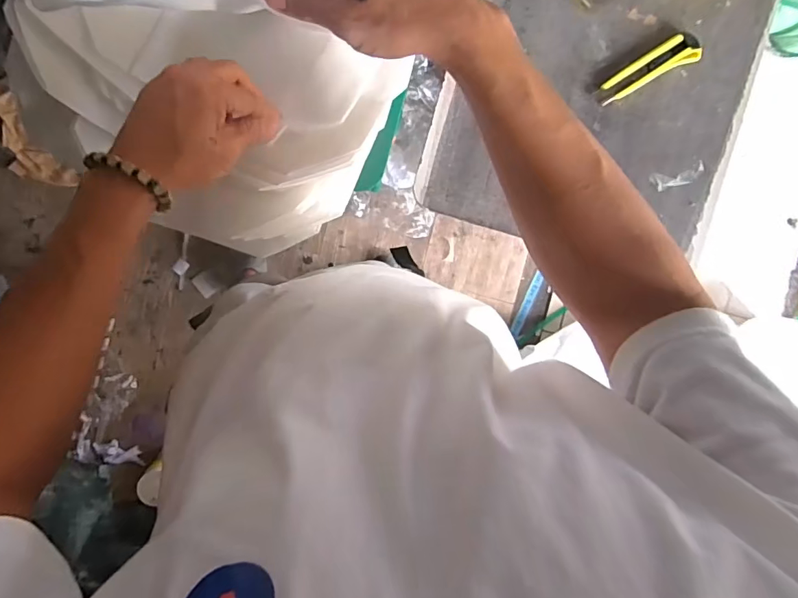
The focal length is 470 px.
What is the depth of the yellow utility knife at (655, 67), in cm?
58.7
